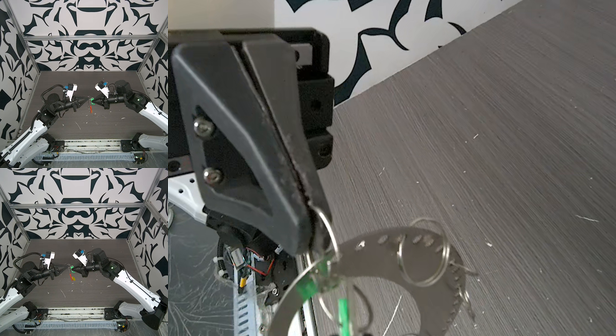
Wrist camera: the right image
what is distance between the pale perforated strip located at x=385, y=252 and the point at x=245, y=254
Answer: Looks like 46.6 cm.
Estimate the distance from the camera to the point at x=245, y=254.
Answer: 47.8 cm from the camera.
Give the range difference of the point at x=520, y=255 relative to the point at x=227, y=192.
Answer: By about 29.0 cm.
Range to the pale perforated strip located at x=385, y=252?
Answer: Estimated at 9.5 cm.
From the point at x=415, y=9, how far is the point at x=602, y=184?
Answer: Roughly 47.8 cm in a straight line.
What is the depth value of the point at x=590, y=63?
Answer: 55.4 cm or so.
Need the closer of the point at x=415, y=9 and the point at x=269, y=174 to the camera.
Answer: The point at x=269, y=174.
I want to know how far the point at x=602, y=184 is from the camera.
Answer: Somewhere near 43.5 cm.
